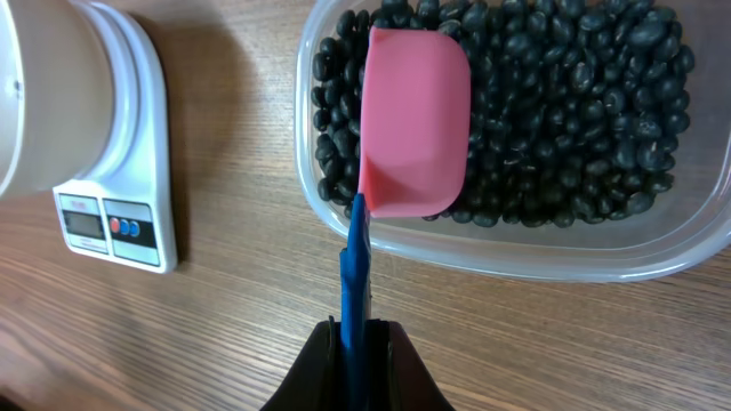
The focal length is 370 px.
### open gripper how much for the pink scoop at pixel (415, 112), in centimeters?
Best guess: 3.9 centimeters.

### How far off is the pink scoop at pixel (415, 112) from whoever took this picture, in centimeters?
About 12.7 centimeters.

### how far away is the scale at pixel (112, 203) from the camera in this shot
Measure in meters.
The camera is 0.318 meters from the scale at pixel (112, 203).

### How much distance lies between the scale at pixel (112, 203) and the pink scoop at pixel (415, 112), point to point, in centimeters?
About 30.4 centimeters, straight-line.

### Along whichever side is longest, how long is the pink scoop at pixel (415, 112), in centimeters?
Around 6.5 centimeters, longest side.

